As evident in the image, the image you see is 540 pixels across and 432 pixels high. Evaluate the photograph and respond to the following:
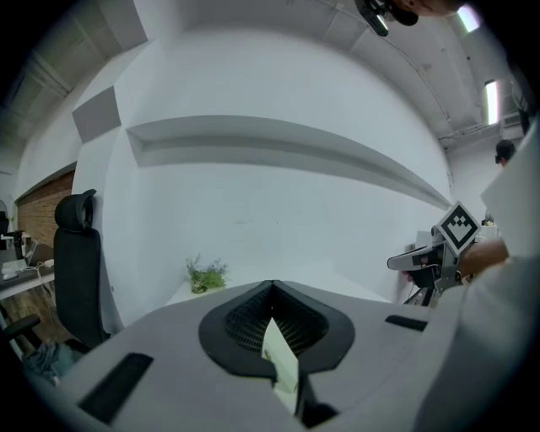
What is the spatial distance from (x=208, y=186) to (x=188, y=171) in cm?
13.3

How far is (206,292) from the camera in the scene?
17.47 inches

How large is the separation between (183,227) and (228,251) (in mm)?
241

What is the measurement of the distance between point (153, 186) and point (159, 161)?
13.4cm

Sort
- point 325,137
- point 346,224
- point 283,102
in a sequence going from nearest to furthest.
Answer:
point 283,102
point 325,137
point 346,224

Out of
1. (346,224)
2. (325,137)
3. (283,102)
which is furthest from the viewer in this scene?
(346,224)

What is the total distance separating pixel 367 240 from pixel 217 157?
1.05 m

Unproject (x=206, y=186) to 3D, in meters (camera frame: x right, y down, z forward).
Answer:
(-0.302, -0.140, 0.558)

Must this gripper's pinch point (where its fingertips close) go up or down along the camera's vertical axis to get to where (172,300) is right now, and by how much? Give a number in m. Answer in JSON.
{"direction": "down", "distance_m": 0.260}

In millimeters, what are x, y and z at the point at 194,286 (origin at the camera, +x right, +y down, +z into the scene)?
(-305, 284, 432)

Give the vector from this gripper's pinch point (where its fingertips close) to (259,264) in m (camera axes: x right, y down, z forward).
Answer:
(-0.060, 0.182, 0.488)

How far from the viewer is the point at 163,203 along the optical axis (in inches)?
20.16

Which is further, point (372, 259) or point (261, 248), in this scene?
point (372, 259)

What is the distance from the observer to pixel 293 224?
63.8cm

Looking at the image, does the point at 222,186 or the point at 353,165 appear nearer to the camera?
the point at 222,186

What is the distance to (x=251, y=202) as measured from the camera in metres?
0.60

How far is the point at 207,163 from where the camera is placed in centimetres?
56.1

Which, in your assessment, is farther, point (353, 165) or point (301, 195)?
point (353, 165)

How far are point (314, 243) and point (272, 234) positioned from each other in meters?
0.24

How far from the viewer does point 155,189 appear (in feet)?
1.65

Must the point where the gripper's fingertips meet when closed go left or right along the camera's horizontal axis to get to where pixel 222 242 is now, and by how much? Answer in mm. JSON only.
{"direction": "left", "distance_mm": 231}

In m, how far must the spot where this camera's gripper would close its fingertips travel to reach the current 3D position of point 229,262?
0.53

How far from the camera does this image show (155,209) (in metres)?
0.50

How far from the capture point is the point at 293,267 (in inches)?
24.87

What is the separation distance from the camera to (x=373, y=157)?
0.67 meters

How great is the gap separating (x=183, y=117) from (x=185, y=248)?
585mm

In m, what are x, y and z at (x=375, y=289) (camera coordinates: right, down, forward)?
(0.862, 0.600, 0.774)
